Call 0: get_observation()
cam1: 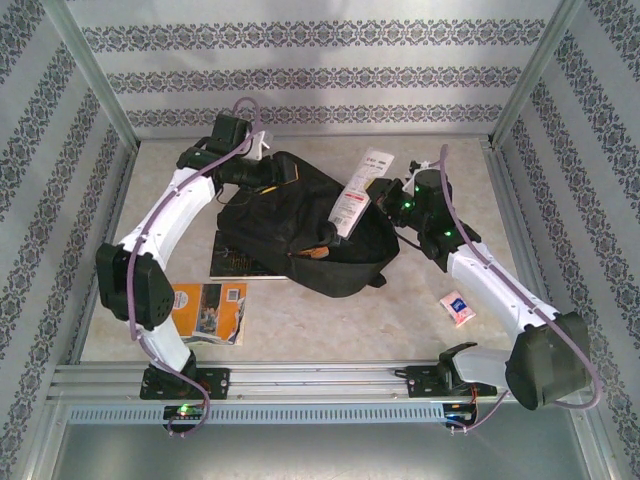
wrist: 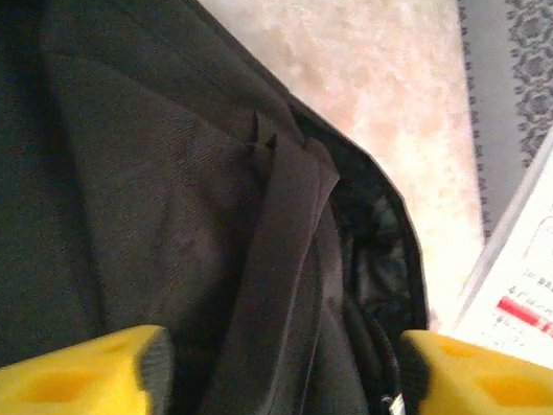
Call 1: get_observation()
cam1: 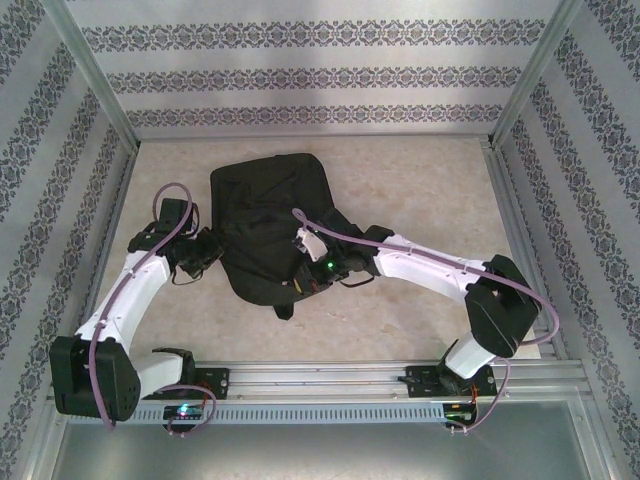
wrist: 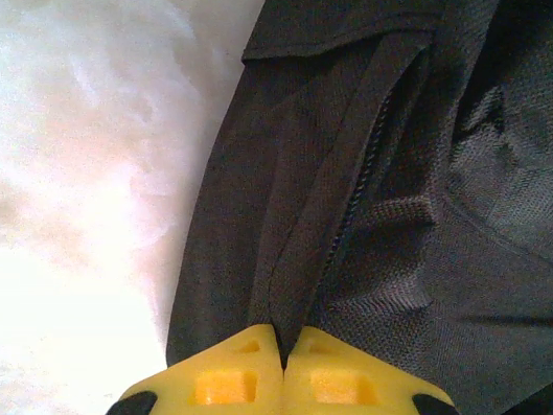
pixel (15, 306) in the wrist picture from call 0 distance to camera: 157mm
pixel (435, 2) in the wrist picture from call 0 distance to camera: 576mm
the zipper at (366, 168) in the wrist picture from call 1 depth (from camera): 89mm
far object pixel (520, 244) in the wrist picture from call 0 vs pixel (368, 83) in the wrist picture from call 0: pixel (368, 83) in the wrist picture from call 0
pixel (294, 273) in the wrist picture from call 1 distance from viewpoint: 91mm
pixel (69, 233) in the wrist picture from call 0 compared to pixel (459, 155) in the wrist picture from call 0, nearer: pixel (69, 233) in the wrist picture from call 0
